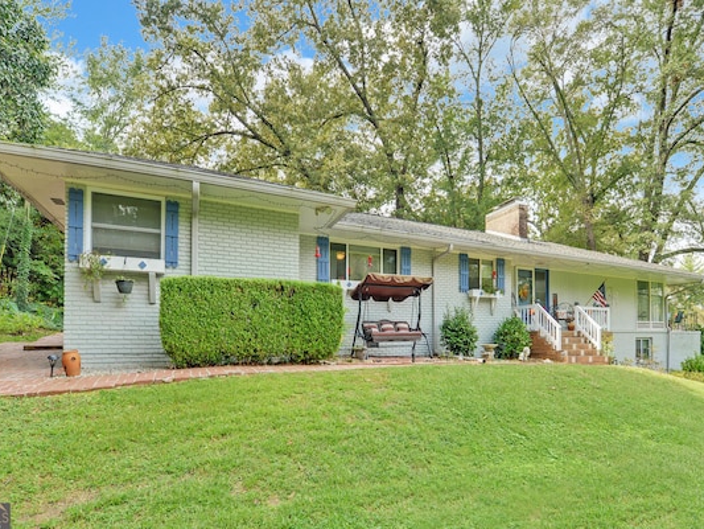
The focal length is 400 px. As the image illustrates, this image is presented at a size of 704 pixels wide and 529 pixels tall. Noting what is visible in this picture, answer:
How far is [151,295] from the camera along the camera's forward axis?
703 cm

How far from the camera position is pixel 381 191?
18.9 metres

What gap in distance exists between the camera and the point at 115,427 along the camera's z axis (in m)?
4.02

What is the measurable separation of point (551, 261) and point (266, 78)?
48.1 feet

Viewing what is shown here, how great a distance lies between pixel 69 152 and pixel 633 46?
2524cm

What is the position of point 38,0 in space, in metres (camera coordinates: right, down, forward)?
(-10.03, -8.45, 13.04)

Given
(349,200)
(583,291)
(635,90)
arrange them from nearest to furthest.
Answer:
(349,200), (583,291), (635,90)

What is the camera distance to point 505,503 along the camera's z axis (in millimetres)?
3319

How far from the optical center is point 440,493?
336cm

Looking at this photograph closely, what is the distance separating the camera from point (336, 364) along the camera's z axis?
758cm

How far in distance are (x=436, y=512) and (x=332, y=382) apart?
273cm

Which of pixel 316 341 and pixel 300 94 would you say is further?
pixel 300 94

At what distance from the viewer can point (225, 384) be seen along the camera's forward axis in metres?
5.28

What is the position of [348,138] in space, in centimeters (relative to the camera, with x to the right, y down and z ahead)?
(-18, -600, 1922)

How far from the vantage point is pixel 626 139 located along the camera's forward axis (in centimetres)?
2172

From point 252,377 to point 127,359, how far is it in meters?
2.59

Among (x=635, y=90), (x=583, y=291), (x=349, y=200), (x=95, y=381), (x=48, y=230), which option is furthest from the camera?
(x=635, y=90)

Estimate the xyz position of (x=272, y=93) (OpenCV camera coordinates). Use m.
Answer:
(-3.62, -7.83, 18.53)

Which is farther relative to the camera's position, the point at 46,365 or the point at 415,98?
the point at 415,98

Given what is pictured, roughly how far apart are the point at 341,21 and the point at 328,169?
7.63 m

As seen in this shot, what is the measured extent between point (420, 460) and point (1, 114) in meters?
11.1

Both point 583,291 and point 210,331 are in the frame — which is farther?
point 583,291

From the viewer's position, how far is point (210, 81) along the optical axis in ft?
60.3
